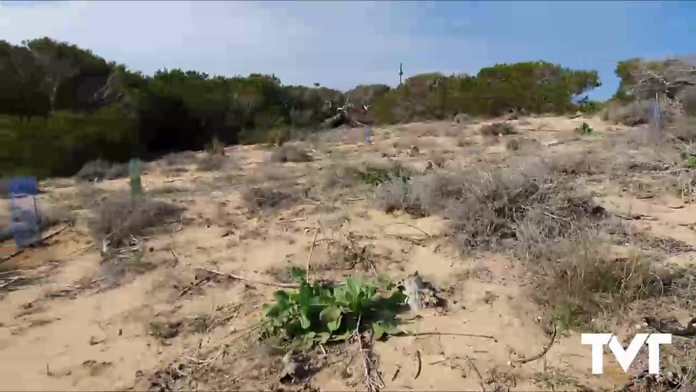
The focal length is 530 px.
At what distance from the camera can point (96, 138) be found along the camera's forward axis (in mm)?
12016

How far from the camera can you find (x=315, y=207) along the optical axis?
558cm

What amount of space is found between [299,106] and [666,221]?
17.6m

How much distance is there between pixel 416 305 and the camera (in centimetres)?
326

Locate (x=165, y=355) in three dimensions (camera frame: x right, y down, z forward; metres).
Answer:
(-1.00, 0.88, 2.91)

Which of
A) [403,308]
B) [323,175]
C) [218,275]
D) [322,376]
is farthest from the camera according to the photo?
[323,175]

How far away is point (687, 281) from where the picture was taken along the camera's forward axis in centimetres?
341

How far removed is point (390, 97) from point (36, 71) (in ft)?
44.8

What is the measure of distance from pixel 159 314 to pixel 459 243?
2.28 meters

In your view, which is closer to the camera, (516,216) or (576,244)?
(576,244)

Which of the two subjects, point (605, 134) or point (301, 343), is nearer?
point (301, 343)

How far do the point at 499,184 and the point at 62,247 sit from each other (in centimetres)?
406

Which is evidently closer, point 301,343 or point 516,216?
point 301,343

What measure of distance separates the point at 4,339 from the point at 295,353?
1.89m

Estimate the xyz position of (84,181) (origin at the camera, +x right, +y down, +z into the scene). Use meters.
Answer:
(-4.60, -0.25, 9.25)

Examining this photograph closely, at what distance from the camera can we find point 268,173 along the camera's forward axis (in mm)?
7879

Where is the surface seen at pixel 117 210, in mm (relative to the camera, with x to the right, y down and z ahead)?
(-2228, 145, 5129)

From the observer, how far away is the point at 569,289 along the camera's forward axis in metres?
3.11

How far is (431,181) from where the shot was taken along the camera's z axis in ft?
17.5

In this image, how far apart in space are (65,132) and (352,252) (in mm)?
9724

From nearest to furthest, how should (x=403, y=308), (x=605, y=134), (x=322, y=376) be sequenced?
(x=322, y=376), (x=403, y=308), (x=605, y=134)

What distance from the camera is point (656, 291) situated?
328 cm

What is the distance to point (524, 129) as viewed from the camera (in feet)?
43.2
